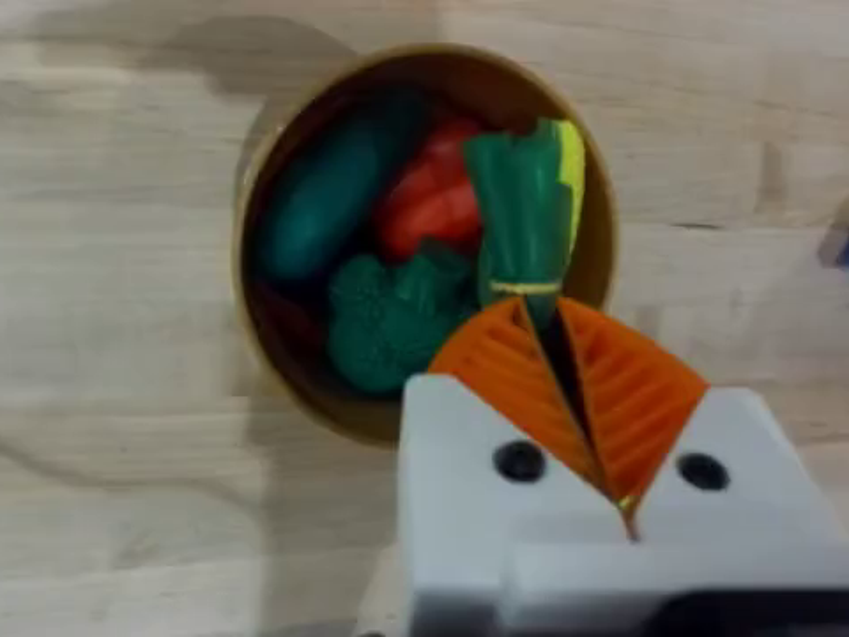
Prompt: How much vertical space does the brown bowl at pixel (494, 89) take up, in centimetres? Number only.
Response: 9.6

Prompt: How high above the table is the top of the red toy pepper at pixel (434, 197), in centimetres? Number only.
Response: 6.6

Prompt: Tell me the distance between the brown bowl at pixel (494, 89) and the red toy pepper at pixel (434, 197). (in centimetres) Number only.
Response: 4.4

